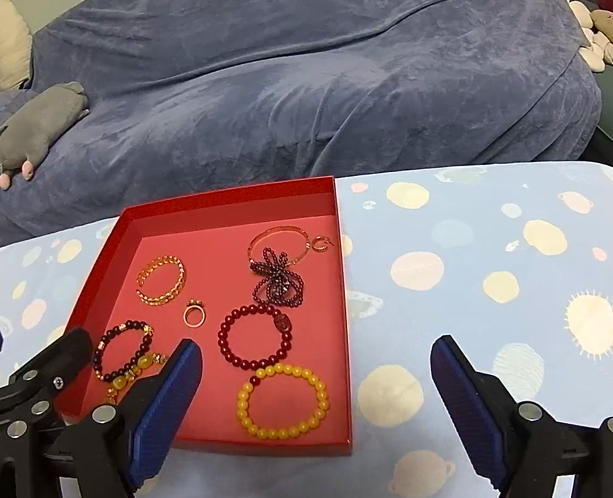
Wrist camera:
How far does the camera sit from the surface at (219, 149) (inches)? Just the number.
30.4

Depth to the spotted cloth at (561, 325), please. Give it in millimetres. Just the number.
224

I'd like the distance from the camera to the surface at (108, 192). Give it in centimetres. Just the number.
81.0

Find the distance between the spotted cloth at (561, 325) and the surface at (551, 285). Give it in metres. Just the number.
0.043

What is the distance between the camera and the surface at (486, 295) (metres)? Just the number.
0.260

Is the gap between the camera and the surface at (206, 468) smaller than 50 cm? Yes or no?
yes

